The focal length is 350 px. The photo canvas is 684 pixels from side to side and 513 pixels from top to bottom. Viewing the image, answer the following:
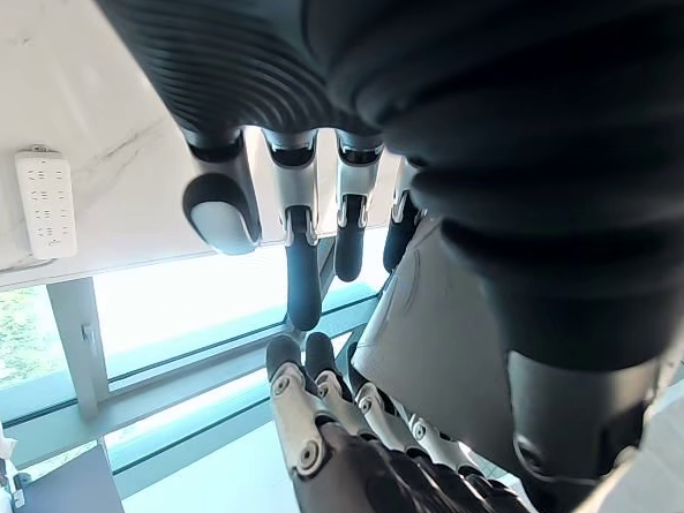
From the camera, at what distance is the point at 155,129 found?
0.60 meters

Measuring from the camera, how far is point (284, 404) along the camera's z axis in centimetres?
12.1

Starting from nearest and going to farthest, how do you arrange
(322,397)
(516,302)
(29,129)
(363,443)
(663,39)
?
(663,39) → (516,302) → (363,443) → (322,397) → (29,129)

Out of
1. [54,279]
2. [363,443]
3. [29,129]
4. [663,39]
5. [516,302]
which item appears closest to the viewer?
[663,39]

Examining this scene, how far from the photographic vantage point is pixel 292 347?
146 millimetres

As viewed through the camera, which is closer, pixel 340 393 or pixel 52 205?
pixel 340 393

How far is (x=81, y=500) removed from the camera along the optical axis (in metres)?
0.82

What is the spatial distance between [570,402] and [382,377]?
60 millimetres

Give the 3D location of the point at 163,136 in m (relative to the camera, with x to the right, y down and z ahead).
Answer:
(-0.305, -0.205, 0.612)

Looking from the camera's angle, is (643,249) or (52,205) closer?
(643,249)

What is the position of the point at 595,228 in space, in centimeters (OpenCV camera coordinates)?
(4.4, -0.5, 5.8)

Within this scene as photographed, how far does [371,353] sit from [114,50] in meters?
0.59

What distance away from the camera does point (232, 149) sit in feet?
0.33

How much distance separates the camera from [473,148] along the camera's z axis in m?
0.06

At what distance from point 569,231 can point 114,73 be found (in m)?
0.64

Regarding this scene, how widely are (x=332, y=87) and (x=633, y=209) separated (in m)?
0.06

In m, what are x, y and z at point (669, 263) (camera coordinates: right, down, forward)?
(0.057, 0.001, 0.058)

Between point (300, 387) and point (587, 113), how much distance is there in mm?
114

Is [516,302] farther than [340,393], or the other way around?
[340,393]

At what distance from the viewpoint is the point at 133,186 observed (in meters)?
0.64

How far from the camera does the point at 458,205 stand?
0.221ft

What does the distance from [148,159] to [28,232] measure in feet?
0.73

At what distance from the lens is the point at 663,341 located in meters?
0.07
